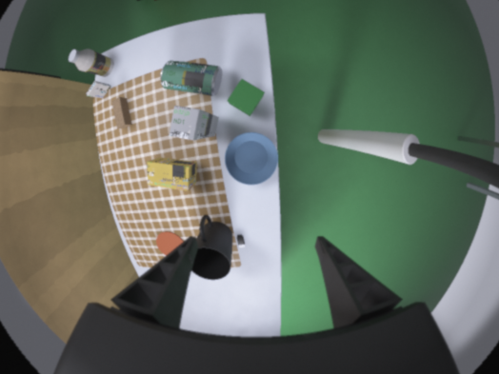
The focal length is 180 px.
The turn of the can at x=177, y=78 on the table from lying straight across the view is 13°.
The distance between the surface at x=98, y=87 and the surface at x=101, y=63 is 64 millimeters.
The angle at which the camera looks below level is 72°.
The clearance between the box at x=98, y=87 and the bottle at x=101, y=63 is 32 millimeters.
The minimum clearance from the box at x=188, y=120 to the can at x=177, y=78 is 40 millimeters.
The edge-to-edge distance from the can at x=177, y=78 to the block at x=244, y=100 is 33 millimeters.
